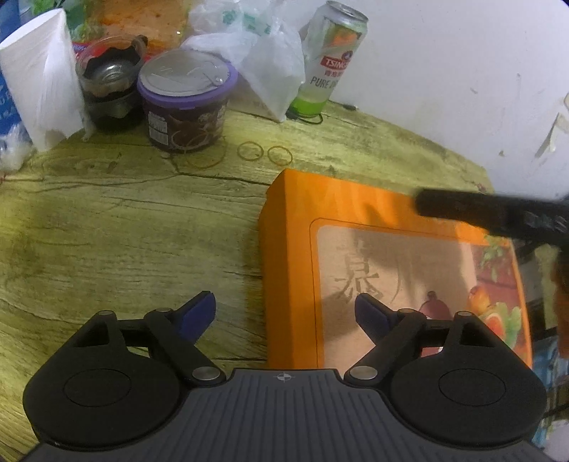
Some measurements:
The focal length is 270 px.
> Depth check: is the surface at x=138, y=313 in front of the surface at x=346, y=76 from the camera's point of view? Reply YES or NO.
YES
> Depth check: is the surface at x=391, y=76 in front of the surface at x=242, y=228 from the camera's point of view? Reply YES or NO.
NO
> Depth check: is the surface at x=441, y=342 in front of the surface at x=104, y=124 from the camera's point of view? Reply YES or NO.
YES
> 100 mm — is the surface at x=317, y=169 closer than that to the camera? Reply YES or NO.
NO
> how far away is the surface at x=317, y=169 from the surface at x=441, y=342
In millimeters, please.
That's roughly 261 mm.
